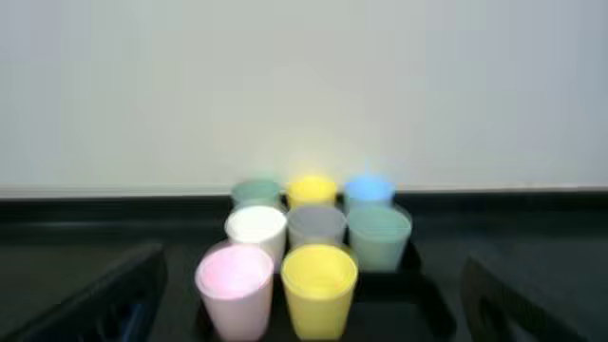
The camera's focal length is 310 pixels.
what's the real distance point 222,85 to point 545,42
Measured in 3D, the distance from point 222,85 to point 545,42 is 481 mm.

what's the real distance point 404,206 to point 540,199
Measured in 3D, the distance from point 404,206 to point 540,199 is 236 mm.

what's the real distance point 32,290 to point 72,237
Measured in 3D, the distance from point 32,290 to point 72,237 is 117 mm.

